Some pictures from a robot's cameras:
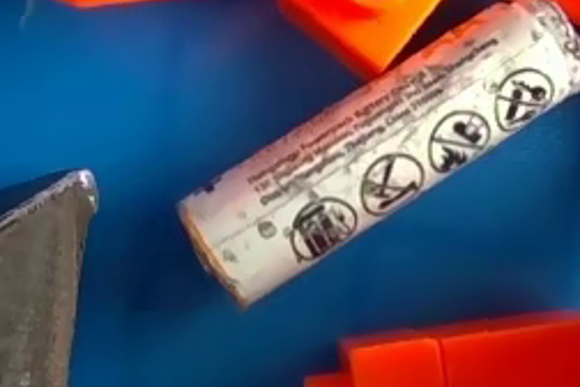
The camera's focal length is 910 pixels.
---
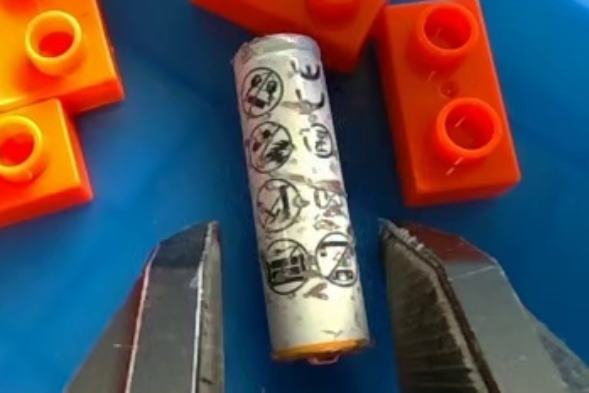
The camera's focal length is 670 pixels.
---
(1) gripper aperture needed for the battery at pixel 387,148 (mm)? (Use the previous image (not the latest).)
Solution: 14 mm
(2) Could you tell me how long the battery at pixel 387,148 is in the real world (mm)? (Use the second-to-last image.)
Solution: 50 mm
